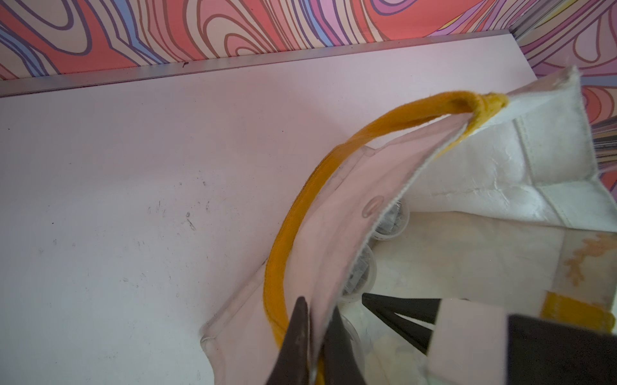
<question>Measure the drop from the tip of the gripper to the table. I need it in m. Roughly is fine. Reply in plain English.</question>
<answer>The tool tip's height over the table is 0.20 m.</answer>
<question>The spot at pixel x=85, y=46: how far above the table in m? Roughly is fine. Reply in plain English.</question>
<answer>Measured up from the table, the spot at pixel x=85, y=46 is at 0.02 m.</answer>
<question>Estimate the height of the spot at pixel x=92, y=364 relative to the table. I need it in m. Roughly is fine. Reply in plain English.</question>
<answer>Relative to the table, the height of the spot at pixel x=92, y=364 is 0.00 m.</answer>
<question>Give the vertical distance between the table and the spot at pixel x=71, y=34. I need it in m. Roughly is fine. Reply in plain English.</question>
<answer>Measured up from the table, the spot at pixel x=71, y=34 is at 0.04 m.</answer>
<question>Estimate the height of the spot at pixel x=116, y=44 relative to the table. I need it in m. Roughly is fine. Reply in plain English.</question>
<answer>The spot at pixel x=116, y=44 is 0.02 m above the table.</answer>
